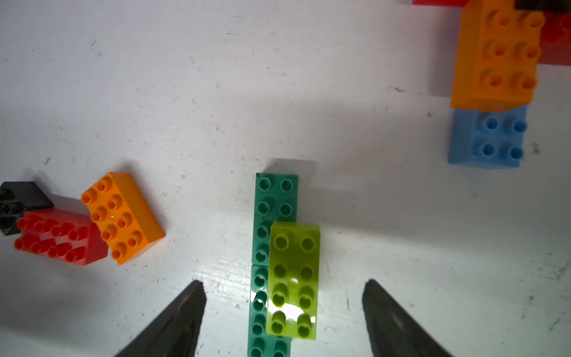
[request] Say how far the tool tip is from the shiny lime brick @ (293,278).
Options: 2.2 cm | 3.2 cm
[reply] 3.2 cm
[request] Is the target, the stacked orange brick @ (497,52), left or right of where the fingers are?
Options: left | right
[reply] right
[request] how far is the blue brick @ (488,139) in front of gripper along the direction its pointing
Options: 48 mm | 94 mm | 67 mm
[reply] 67 mm
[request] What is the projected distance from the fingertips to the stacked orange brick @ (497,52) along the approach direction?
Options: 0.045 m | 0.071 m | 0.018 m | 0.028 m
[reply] 0.071 m
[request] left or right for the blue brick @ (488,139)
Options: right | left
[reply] right
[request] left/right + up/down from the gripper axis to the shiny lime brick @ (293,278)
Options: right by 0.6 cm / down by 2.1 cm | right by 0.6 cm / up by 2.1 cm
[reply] right by 0.6 cm / down by 2.1 cm
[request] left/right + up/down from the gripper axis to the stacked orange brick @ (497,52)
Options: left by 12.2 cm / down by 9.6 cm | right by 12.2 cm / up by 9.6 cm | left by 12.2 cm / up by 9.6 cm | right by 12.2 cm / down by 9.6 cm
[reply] right by 12.2 cm / up by 9.6 cm
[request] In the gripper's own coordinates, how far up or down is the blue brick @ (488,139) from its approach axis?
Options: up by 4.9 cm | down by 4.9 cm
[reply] up by 4.9 cm
